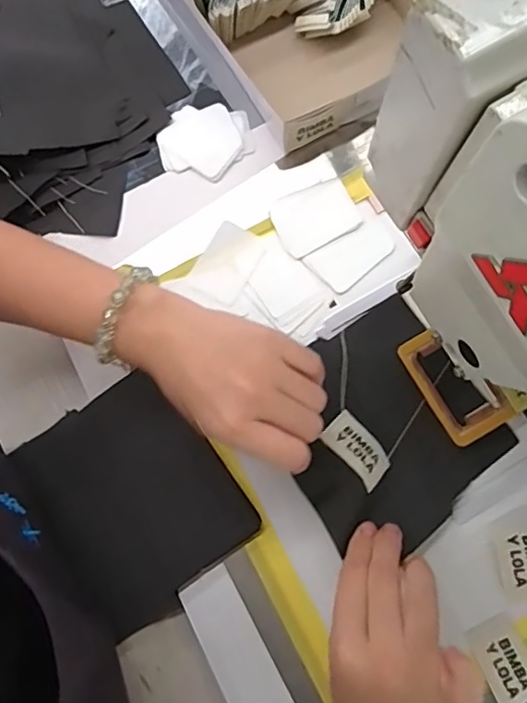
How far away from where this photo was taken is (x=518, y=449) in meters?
0.402

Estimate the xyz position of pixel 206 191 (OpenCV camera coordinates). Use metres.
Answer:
(-0.047, -0.131, 0.446)

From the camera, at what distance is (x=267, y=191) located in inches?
17.29

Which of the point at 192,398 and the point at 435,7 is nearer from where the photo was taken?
the point at 435,7

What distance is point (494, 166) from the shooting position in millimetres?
195

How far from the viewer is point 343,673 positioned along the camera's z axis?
297mm

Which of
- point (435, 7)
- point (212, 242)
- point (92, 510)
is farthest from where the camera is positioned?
point (212, 242)

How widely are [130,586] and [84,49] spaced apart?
1.396ft

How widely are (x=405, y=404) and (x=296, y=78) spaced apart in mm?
293

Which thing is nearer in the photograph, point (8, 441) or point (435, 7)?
point (435, 7)

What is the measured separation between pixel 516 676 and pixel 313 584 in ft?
0.466

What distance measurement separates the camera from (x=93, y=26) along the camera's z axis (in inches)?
18.39

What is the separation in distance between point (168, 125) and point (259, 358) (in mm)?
246

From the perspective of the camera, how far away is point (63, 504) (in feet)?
1.227

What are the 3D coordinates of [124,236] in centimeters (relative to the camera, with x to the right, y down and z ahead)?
(-11.1, -9.2, 43.8)

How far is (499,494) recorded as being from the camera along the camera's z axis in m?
0.394

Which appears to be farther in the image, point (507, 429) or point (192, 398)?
point (507, 429)

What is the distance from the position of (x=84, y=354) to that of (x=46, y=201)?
13.0 cm

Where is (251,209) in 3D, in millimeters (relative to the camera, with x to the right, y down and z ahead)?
(-10, -113, 435)

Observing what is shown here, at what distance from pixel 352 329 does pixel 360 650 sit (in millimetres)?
201

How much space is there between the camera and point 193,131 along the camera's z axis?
1.473 ft

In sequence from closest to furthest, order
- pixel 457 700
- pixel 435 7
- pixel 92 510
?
pixel 435 7
pixel 457 700
pixel 92 510

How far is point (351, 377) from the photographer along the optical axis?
39.2 cm
